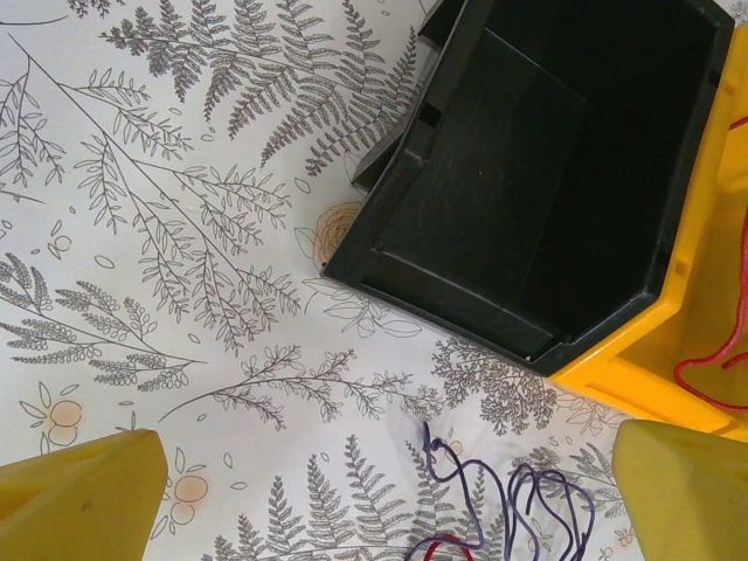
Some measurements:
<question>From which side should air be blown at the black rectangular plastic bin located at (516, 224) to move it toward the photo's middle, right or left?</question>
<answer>right</answer>
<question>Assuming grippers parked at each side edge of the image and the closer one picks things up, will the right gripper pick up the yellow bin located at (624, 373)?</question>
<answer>yes</answer>
